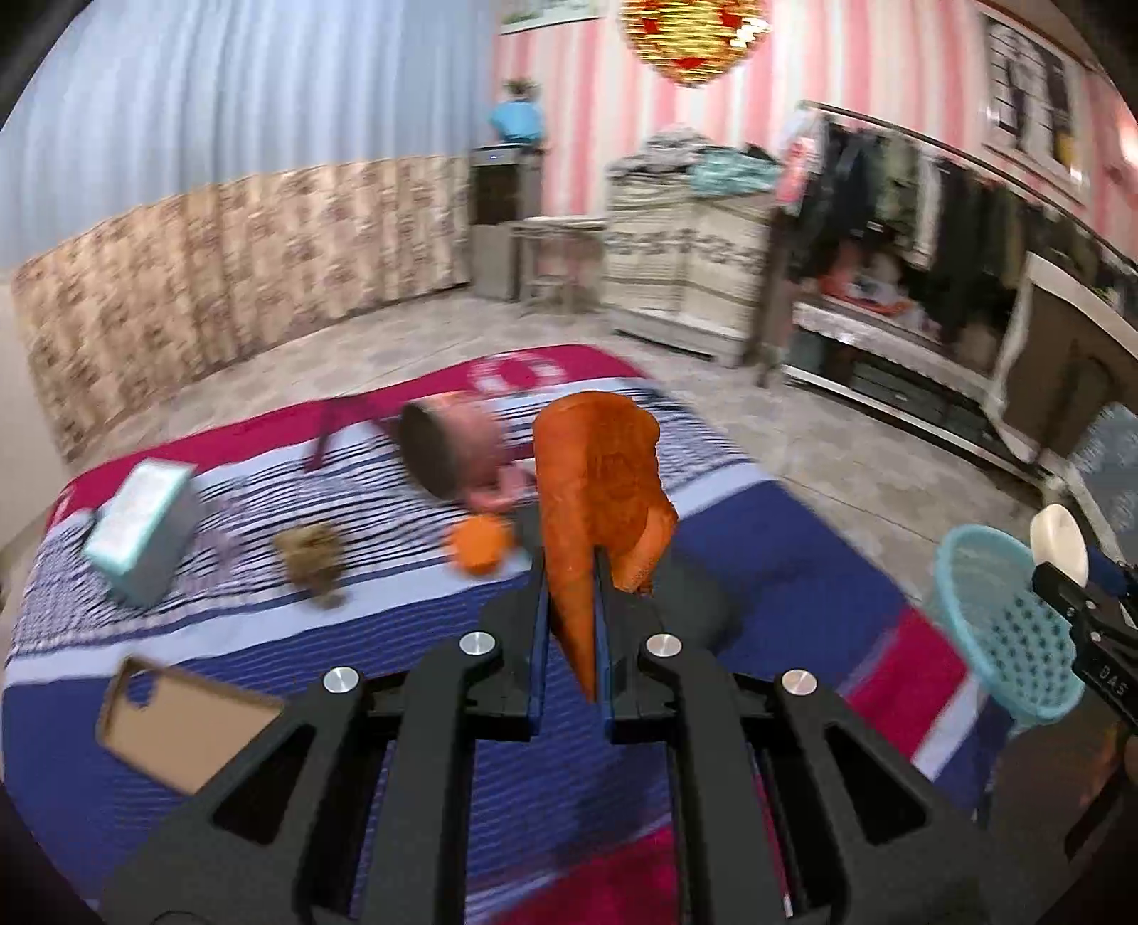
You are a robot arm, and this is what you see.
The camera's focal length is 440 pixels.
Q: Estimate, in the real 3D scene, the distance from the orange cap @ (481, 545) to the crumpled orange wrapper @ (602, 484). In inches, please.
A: 7.2 in.
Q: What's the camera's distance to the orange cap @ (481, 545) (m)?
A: 0.270 m.
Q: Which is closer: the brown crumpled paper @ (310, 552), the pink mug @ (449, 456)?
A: The brown crumpled paper.
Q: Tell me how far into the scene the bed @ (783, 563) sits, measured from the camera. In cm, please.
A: 28.1 cm.
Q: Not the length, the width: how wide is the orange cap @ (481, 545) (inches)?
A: 1.5 in.
